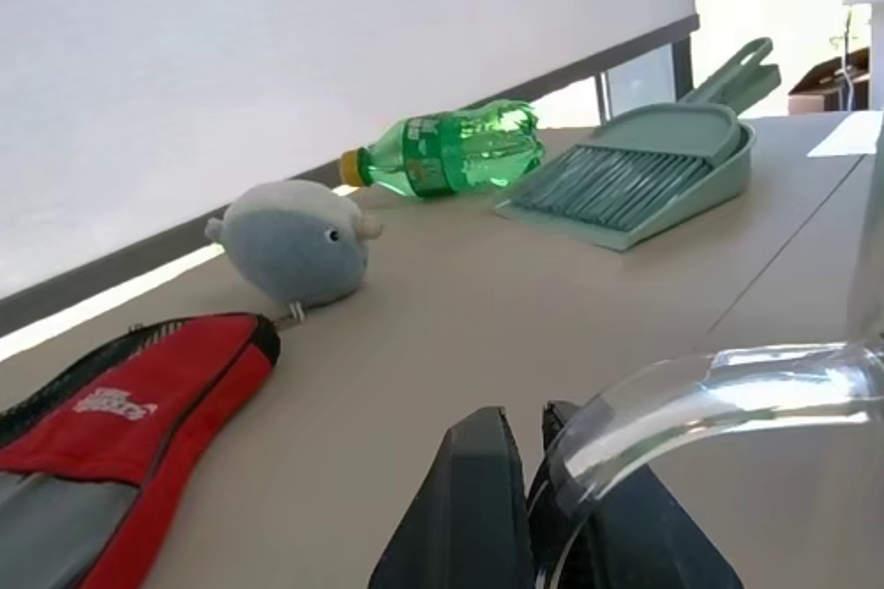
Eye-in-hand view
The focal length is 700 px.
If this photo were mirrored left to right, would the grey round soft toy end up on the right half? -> yes
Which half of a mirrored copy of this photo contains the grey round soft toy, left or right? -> right
